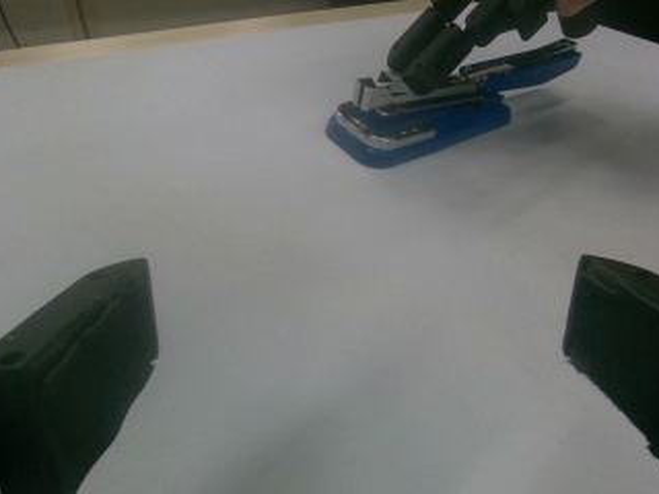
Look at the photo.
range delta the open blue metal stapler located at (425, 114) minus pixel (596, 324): 0.20 m.
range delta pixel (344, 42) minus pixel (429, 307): 0.22 m.
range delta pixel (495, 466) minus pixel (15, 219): -0.06 m.
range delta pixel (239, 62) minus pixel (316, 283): 0.16 m.
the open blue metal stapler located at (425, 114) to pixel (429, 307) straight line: 0.14 m.
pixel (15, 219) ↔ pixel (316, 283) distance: 0.15 m.
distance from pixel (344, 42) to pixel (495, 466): 0.38 m.
